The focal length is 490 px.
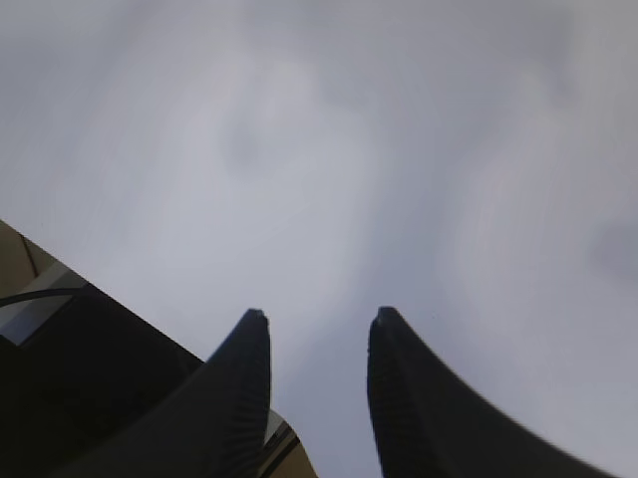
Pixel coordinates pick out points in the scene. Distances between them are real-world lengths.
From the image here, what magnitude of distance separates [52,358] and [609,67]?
2.061ft

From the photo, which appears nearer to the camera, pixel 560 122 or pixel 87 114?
pixel 560 122

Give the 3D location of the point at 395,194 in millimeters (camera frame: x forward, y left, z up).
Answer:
(272, -41, 14)

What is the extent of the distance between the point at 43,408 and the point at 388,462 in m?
0.54

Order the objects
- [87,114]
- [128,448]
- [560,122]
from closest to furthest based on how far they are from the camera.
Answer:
[128,448] < [560,122] < [87,114]

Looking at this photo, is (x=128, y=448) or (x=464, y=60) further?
(x=464, y=60)

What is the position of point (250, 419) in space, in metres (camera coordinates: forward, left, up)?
(0.092, 0.013, -0.037)

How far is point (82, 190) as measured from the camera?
0.31 m

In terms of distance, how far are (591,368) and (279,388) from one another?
17.9cm

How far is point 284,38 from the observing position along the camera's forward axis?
0.27m

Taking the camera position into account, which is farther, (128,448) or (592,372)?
(592,372)

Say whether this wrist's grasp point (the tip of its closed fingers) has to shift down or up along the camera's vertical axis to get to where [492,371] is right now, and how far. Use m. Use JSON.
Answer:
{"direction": "down", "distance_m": 0.061}

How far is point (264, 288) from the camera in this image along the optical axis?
0.30 meters

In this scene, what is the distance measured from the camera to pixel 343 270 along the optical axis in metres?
0.28

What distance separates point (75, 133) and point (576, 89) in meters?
0.28

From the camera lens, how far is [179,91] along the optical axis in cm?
28.5

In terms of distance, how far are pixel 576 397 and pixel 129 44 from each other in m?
0.32

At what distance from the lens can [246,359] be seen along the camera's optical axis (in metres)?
0.09

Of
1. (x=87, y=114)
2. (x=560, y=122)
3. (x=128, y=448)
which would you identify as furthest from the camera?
(x=87, y=114)

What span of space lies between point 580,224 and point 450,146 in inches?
3.09

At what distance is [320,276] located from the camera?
288mm

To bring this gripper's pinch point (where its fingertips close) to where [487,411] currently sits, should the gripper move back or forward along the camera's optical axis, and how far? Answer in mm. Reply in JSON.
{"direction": "back", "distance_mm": 46}

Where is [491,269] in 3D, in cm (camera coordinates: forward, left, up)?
(26.9, -9.4, -2.7)

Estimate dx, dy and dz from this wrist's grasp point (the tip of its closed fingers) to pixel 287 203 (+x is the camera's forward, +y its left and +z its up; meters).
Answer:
(0.163, 0.018, 0.035)

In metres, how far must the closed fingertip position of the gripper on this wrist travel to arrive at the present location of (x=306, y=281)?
0.17

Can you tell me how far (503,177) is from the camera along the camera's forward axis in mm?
260

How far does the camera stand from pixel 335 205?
0.28 metres
